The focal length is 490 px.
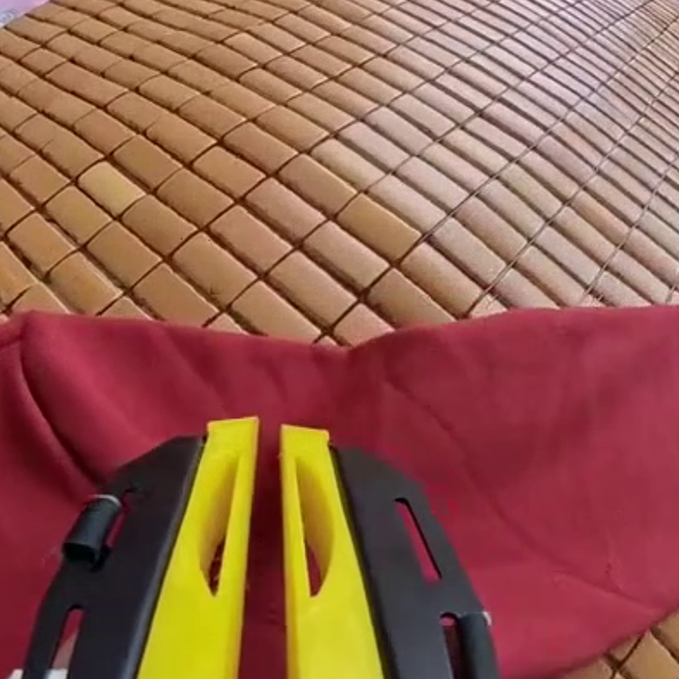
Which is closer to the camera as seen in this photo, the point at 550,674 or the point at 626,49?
the point at 550,674

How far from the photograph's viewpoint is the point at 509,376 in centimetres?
18.6

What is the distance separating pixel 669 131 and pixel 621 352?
0.254m

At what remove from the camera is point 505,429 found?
176 mm

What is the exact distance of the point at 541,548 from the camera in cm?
16.5

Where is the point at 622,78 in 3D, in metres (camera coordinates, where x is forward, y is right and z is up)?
(0.350, 0.242, 0.226)

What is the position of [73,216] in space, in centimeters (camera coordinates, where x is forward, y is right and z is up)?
(21.9, -13.1, 6.7)

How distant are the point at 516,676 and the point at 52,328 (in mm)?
216

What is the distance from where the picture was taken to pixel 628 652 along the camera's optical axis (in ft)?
0.522

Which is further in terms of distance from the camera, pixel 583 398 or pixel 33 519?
pixel 583 398

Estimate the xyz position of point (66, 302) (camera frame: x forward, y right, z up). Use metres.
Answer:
(0.198, -0.122, 0.020)

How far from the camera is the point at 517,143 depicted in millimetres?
280

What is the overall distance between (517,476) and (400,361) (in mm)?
63

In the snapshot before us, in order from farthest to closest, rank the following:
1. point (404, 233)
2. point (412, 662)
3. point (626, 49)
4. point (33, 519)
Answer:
point (626, 49)
point (404, 233)
point (33, 519)
point (412, 662)

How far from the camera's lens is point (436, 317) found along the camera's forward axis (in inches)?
8.48

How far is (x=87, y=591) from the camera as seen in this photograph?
0.065 m

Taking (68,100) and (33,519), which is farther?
(68,100)

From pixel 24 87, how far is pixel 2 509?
0.283 meters

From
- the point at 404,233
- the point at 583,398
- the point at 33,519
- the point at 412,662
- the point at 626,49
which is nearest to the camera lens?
the point at 412,662

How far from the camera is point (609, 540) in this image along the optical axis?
0.168 meters

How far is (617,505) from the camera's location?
0.570 feet

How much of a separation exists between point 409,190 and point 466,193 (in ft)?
0.103

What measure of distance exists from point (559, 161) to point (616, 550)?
0.223 metres
